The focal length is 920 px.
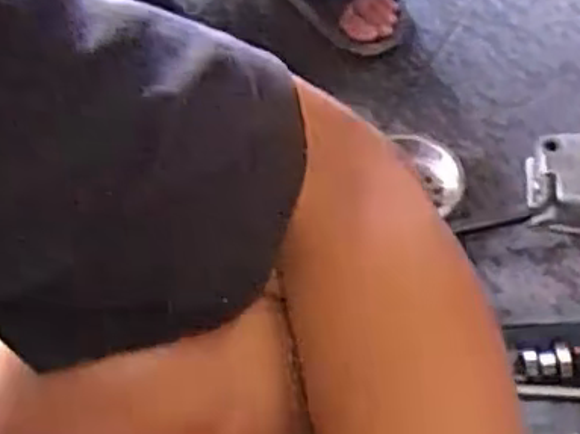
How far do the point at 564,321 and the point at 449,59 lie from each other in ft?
1.292

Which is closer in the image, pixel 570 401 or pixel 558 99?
pixel 570 401

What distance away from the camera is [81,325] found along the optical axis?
297 millimetres

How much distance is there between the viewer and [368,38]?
3.486 feet

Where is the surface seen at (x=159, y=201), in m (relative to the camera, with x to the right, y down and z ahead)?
(-0.038, -0.005, 0.281)

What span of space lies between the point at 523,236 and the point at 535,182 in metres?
0.055

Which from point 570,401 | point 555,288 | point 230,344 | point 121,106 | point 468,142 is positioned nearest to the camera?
point 121,106

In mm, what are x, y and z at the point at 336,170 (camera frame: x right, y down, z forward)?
(17, -17, 324)

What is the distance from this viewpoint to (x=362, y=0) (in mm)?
1061

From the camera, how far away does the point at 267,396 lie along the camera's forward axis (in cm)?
32.3

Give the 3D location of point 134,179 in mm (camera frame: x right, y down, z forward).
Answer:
(-45, -11, 276)

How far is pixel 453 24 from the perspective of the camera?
110.3 cm

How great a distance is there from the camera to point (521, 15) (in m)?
1.072

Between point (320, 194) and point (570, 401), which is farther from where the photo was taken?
point (570, 401)

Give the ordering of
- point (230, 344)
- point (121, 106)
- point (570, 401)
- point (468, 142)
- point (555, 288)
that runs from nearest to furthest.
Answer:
1. point (121, 106)
2. point (230, 344)
3. point (570, 401)
4. point (555, 288)
5. point (468, 142)

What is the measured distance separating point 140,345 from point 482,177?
0.678m

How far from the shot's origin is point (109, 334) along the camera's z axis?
29.8 centimetres

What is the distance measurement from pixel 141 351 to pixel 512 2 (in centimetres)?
90.7

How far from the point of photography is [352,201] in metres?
0.320

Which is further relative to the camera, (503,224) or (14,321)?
(503,224)

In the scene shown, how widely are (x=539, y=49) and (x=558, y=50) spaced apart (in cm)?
2.2

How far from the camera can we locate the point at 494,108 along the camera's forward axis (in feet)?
3.294

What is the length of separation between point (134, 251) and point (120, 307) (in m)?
0.020
